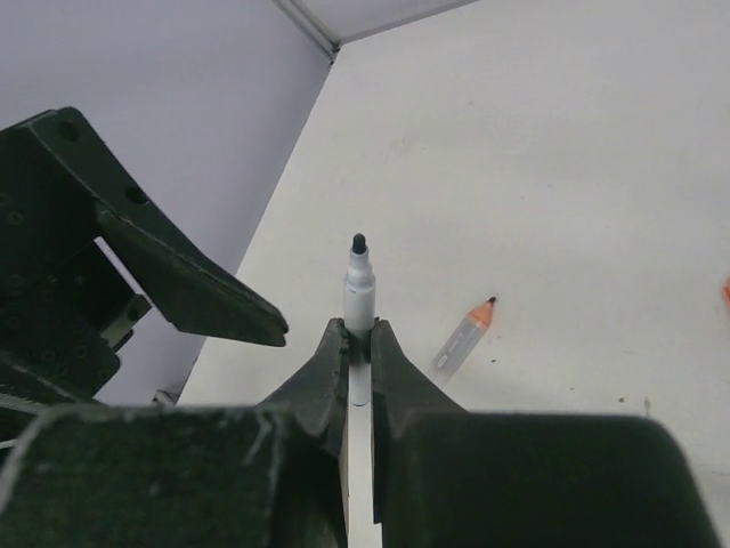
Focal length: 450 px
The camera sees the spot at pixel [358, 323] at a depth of 12.8cm.
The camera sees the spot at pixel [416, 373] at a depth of 9.6cm.
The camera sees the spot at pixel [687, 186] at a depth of 35.0cm.
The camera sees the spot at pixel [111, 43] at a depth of 62.9cm.
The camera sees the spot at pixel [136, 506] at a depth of 3.0cm.
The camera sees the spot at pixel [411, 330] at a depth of 46.9cm.
